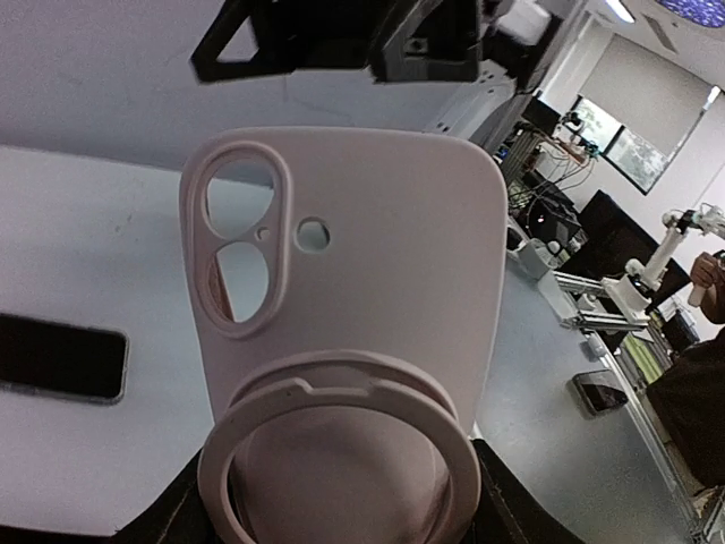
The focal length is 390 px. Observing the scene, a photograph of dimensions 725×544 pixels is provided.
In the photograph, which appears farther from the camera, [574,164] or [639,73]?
[639,73]

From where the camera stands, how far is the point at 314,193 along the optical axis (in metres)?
0.075

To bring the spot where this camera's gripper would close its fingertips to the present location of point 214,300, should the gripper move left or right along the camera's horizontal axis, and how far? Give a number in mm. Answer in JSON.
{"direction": "left", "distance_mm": 30}

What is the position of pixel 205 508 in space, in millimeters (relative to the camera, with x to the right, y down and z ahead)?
(-32, 53, 68)

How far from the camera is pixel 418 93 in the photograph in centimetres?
61.6

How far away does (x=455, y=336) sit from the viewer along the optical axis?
0.259ft

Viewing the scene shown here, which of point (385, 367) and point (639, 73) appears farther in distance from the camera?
point (639, 73)

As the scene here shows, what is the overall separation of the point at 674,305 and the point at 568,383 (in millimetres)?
4375

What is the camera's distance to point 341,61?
19.7 cm

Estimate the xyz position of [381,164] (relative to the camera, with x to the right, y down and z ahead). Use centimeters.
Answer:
(0.6, -2.0, 7.5)

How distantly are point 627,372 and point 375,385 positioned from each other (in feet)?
10.292

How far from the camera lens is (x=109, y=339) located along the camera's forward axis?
0.308 metres

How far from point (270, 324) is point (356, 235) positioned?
0.025 meters

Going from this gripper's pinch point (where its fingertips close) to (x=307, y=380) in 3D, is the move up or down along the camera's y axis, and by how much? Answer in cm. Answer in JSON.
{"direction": "up", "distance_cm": 3.3}

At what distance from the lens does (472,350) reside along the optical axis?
0.263ft

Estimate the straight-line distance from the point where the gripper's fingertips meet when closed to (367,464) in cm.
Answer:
2.0

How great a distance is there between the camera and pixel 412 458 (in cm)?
7.7

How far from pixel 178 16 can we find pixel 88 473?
1.793 feet

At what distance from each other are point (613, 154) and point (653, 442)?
4.549 metres

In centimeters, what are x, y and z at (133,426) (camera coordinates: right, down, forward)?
(-18.4, 13.6, 27.0)

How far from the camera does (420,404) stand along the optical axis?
0.063 m

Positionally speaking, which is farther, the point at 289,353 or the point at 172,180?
the point at 172,180

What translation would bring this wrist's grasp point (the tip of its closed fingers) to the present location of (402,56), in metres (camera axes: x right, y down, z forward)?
(0.019, -0.131, 0.036)

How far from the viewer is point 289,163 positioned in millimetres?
75

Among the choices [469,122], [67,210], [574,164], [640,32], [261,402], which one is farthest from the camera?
[640,32]

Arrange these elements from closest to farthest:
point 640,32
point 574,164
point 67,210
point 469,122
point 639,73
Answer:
point 67,210
point 469,122
point 574,164
point 640,32
point 639,73

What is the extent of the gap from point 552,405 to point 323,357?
0.563 m
